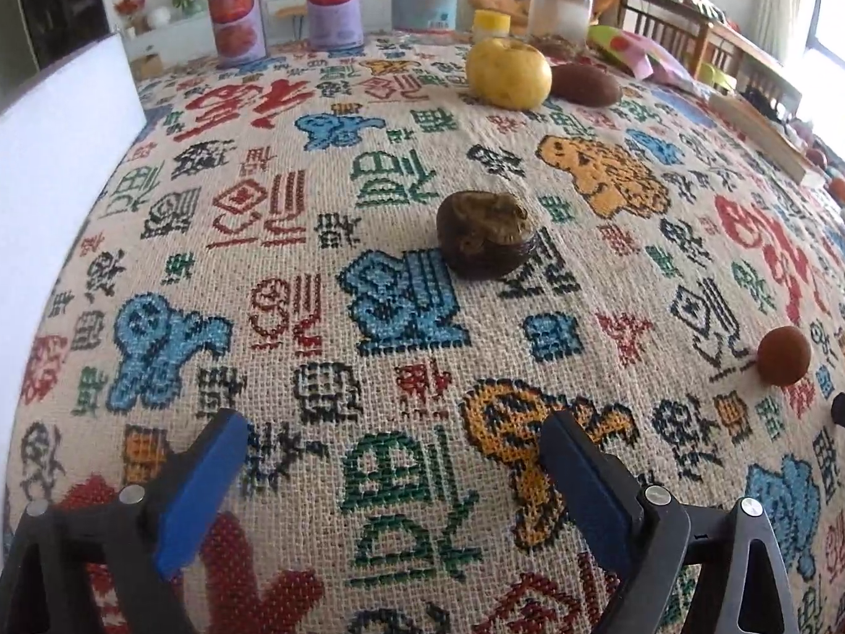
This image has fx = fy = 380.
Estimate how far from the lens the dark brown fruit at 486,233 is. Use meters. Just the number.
0.136
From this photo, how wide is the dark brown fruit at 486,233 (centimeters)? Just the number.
3.8
